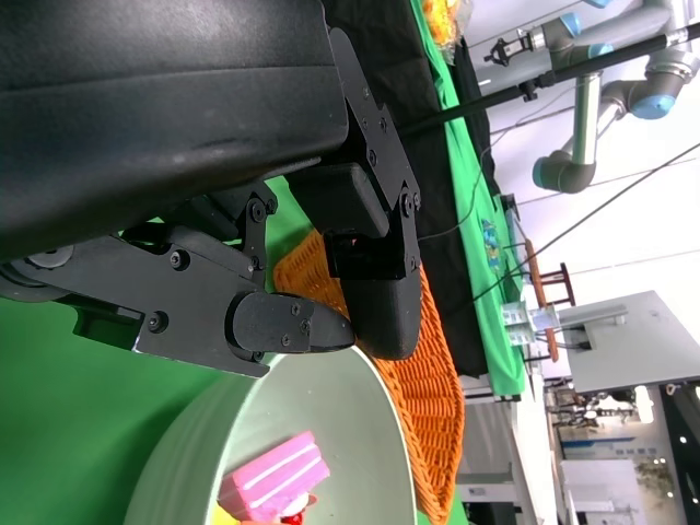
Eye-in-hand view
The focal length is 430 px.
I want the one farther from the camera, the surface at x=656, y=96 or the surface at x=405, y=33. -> surface at x=656, y=96
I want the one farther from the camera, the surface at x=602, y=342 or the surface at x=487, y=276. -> surface at x=602, y=342
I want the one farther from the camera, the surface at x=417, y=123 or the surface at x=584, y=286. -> surface at x=584, y=286
